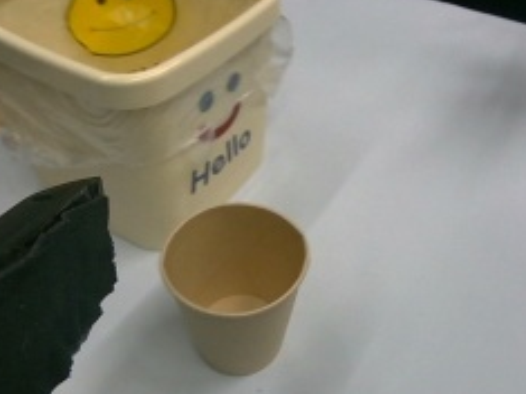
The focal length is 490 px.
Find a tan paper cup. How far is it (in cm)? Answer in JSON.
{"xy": [236, 283], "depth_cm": 31.2}
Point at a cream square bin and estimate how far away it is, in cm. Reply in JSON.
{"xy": [119, 81], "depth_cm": 24.1}
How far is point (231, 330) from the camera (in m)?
0.235
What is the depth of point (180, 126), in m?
0.283
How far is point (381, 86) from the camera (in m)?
0.515
